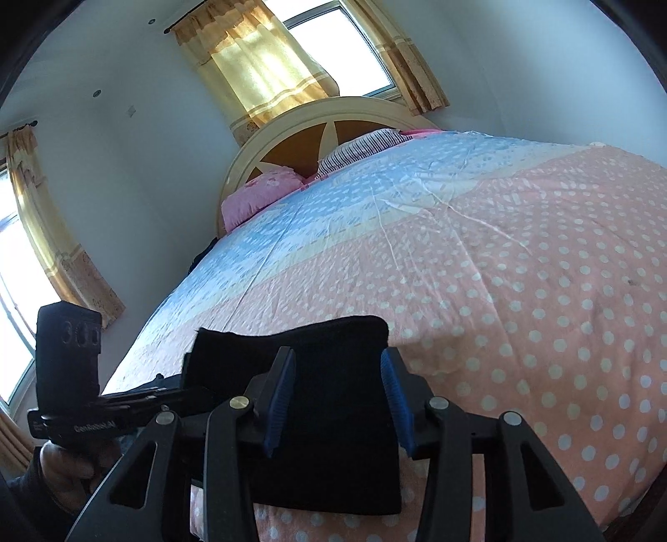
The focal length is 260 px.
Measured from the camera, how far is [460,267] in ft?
0.718

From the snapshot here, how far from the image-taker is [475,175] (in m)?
0.405

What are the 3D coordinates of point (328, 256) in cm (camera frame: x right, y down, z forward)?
(-1.1, -5.0, 42.5)

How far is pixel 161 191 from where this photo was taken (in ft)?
6.051

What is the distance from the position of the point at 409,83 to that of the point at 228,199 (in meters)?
1.498

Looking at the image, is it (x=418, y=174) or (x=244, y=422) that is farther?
(x=418, y=174)

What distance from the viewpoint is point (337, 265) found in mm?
373

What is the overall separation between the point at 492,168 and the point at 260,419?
21.09 inches

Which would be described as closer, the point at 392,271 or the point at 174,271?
the point at 392,271

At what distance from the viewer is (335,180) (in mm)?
1085

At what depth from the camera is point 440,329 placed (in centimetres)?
17.8

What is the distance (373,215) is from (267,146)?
5.116 ft

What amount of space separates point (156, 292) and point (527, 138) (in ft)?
10.018

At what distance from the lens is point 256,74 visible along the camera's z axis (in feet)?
4.401

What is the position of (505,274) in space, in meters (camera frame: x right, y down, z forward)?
(0.140, -0.010, 0.178)

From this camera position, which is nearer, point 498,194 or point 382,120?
point 498,194

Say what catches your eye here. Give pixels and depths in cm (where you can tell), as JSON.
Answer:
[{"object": "pants", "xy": [292, 334]}, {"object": "round headboard", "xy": [292, 138], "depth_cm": 159.8}]

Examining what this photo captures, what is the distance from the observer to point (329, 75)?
4.548ft
